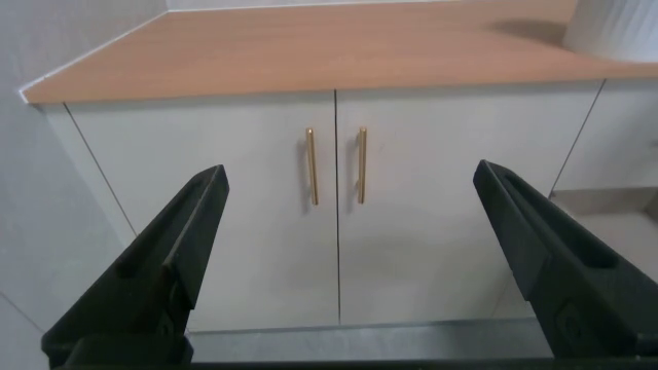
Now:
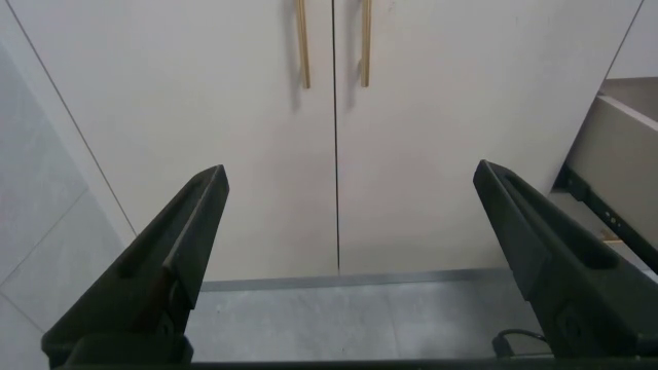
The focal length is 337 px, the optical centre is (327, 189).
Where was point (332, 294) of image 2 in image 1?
[333, 336]
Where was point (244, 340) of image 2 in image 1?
out of view
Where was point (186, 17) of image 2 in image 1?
[222, 156]
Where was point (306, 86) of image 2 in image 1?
[315, 203]
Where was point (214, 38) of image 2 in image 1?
[242, 169]
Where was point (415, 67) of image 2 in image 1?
[401, 185]
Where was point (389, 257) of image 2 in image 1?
[381, 310]
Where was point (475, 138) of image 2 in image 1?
[451, 229]
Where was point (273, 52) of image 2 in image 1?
[289, 177]
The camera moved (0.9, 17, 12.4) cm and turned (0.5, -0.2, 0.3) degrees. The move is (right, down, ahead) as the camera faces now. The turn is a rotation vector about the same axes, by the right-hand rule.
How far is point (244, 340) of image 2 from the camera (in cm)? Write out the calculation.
Match in image 1: out of view, so can't triangulate
Depth ≈ 75.8 cm
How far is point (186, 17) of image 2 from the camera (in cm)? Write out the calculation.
Match in image 1: (222, 156)
Lens distortion: small
Corrected for the turn = (222, 156) rotated by (-0.5, 0.2, -0.3) degrees = (223, 160)
Shift in y = 160 - 17 = 143 px
Pixels from centre = 160 - 189 = -29 px
Depth = (focal length · move down - pixels from centre · move ahead) / shift = (337 · 17 - (-29) · 12.4) / 143 = (5729 - (-359.6)) / 143 = 6088.6 / 143 = 42.6 cm
